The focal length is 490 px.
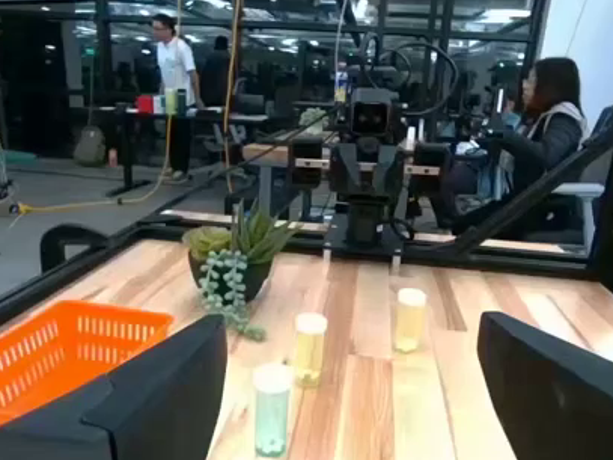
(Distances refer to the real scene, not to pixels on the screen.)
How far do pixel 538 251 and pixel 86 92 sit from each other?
13.642ft

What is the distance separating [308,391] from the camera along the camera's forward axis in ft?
1.382

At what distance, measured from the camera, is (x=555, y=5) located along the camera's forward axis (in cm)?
339.5

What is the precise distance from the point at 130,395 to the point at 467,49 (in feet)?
13.072

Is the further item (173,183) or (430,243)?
(173,183)

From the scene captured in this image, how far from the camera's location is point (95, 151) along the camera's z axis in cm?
425.5

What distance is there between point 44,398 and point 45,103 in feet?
14.585

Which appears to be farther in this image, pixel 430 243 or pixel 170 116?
pixel 170 116

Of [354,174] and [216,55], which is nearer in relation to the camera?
[354,174]

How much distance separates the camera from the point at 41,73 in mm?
4108

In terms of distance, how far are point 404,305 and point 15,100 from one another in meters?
4.619

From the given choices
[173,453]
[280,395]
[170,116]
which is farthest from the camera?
[170,116]

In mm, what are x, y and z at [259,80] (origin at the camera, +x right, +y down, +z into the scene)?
(-358, -1148, 3824)

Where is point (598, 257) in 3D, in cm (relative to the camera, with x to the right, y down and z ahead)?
(44.3, 4.1, 72.6)

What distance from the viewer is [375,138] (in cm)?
58.5

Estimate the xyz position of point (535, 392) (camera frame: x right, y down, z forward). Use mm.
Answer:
(39, 28, 81)

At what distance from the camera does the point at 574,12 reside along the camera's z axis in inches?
132.20

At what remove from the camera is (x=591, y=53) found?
3.365 meters

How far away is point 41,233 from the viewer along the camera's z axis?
3.259m

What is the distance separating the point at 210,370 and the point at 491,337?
57mm

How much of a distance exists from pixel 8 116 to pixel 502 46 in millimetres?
4035

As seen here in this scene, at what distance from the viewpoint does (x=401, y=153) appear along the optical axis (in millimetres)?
564

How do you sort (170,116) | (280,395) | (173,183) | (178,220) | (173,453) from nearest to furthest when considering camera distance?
(173,453), (280,395), (178,220), (170,116), (173,183)
